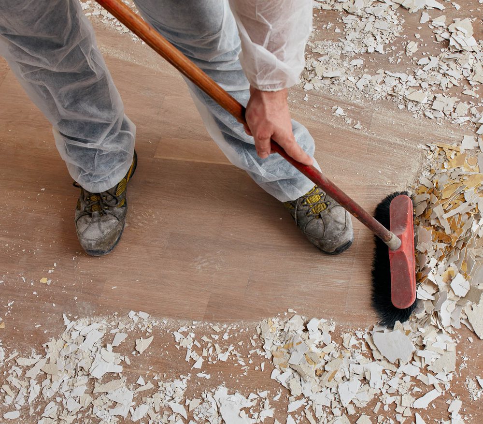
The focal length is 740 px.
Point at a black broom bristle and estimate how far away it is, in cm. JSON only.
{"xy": [385, 272], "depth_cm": 158.8}
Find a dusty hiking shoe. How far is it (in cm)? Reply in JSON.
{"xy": [103, 216], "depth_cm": 169.8}
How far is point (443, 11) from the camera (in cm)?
200.0
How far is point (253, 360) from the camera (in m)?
1.54
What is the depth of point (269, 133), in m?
1.34
